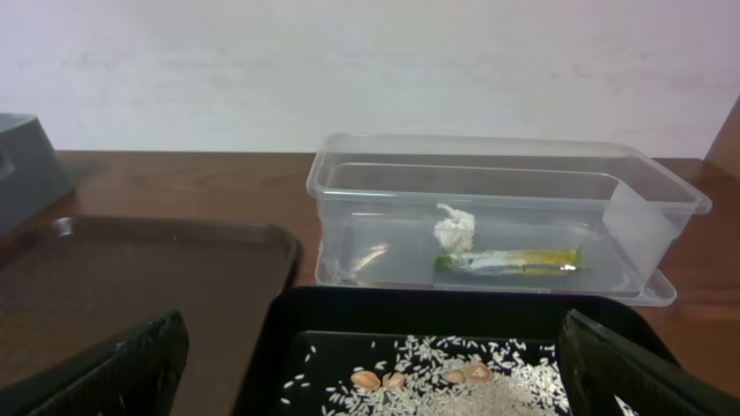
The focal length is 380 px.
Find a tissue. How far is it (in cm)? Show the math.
Location: (456, 227)
Opposite edges: (434, 226), (473, 231)
Apparent span = sqrt((473 - 434)^2 + (231 - 226)^2) = 39 px
Actual span ≈ 3.5 cm
Depth = focal length * actual span / apparent span = 380 * 3.5 / 39 = 34.1 cm
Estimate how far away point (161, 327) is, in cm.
8.6
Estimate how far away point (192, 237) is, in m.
0.411
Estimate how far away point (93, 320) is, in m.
0.309
